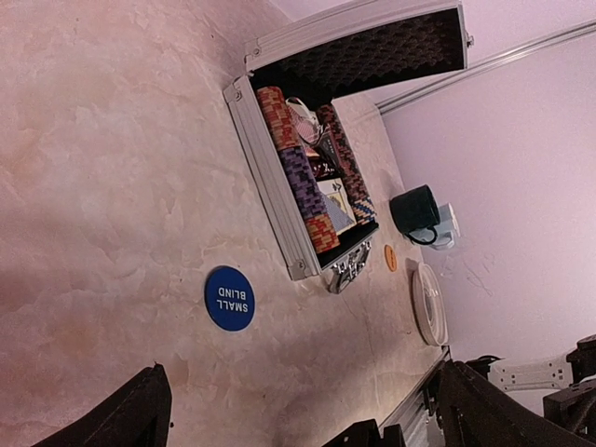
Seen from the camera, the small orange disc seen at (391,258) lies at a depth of 22.6 inches.
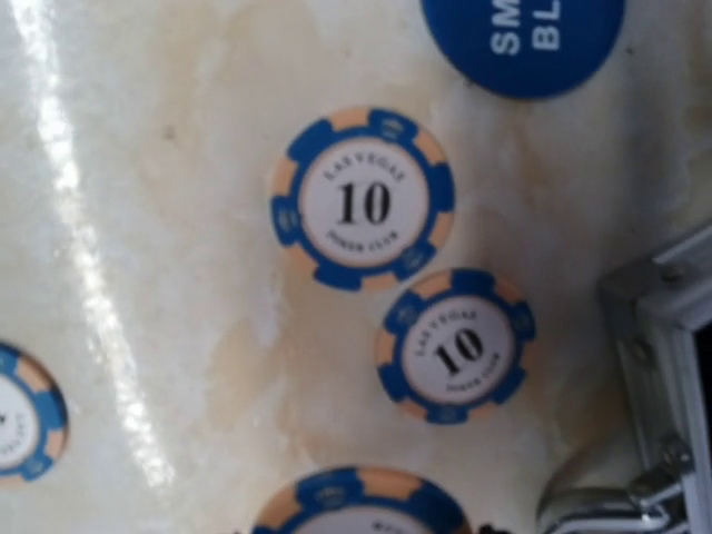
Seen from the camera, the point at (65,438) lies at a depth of 5.0 inches.
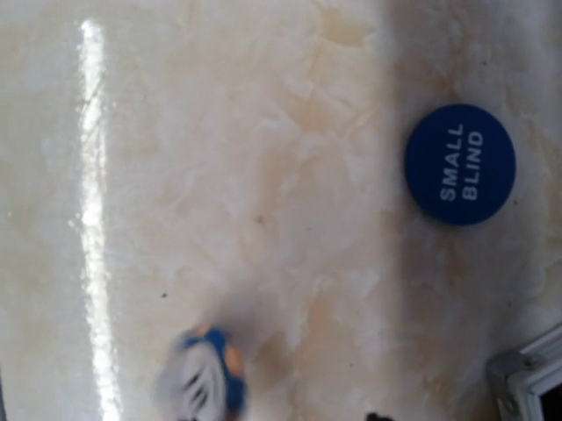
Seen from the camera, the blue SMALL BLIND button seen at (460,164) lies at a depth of 6.6 inches.
